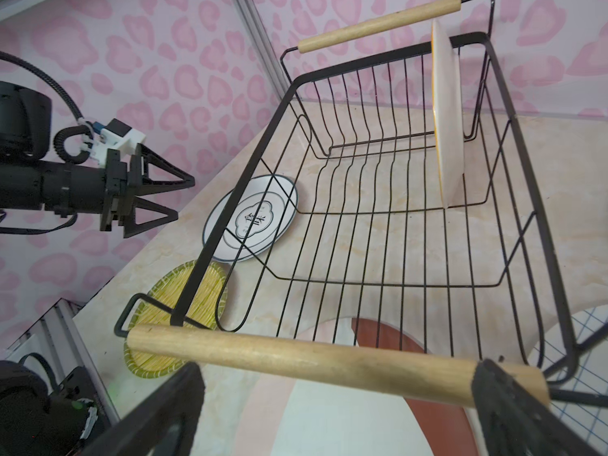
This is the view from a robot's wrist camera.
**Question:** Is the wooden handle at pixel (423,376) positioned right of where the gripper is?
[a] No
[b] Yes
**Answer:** b

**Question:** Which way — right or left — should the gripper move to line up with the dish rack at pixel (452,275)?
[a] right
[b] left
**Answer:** a

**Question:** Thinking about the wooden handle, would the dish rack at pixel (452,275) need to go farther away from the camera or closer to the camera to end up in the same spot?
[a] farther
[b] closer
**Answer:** b

